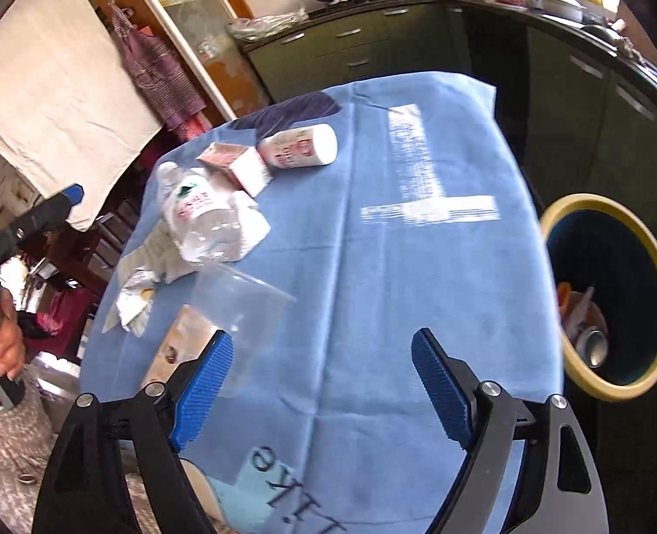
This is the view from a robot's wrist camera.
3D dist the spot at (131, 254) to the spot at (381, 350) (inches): 17.1
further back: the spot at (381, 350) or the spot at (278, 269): spot at (278, 269)
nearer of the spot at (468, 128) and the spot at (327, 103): spot at (468, 128)
